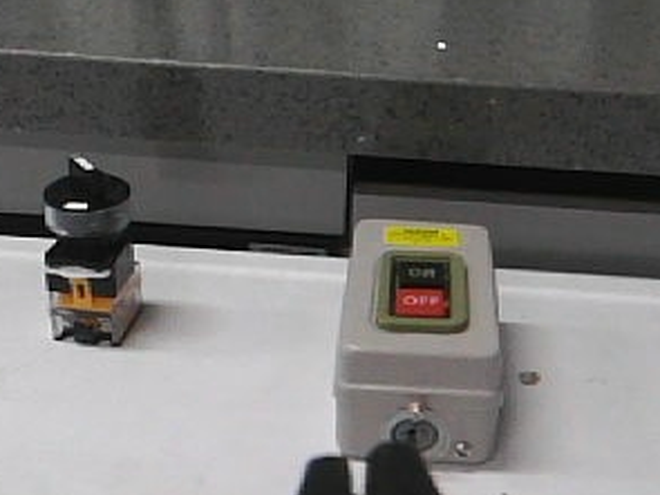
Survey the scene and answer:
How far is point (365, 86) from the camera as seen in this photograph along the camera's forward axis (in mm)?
486

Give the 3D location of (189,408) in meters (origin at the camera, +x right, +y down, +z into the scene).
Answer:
(-0.054, 0.062, 0.427)

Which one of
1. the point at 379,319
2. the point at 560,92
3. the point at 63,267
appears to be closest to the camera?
the point at 379,319

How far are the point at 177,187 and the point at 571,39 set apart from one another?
20.7cm

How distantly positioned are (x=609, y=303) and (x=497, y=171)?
8.1cm

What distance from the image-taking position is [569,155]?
0.49 m

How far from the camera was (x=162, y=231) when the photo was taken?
0.55 m

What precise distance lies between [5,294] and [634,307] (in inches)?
11.19

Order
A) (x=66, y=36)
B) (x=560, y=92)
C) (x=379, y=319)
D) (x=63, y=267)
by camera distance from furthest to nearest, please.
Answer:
(x=66, y=36) → (x=560, y=92) → (x=63, y=267) → (x=379, y=319)

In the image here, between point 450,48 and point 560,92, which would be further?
point 450,48

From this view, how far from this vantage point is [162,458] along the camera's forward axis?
1.315ft

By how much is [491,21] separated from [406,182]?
0.11 metres

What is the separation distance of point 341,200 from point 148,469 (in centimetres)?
18.5

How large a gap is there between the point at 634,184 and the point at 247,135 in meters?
0.18

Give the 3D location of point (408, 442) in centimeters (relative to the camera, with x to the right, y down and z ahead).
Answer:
(2.8, 6.9, 39.1)

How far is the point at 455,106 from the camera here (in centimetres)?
48.5

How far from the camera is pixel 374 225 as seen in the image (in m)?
0.46

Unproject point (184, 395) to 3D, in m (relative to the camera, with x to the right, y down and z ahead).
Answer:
(-0.057, 0.058, 0.434)

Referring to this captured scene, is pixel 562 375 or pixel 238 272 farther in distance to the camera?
pixel 238 272

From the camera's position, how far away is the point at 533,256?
533mm

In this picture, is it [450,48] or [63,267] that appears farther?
[450,48]

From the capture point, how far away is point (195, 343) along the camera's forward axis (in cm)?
46.8

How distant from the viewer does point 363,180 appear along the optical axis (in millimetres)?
528
